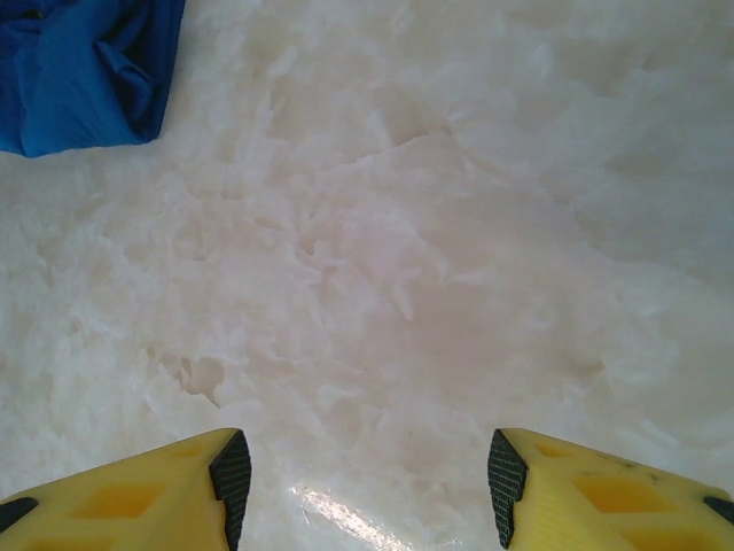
- For my depth test, please say which of the spot at (346, 371) and the spot at (200, 45) is the farther object.
- the spot at (200, 45)
- Where along the depth axis is the spot at (294, 501), counting from the camera? [cm]
- 23.9 cm
- How far from the spot at (200, 45) is the spot at (294, 501)? [cm]
- 31.2 cm
- Does the camera see the spot at (76, 22) from a shorter distance than the spot at (673, 48)?
- no
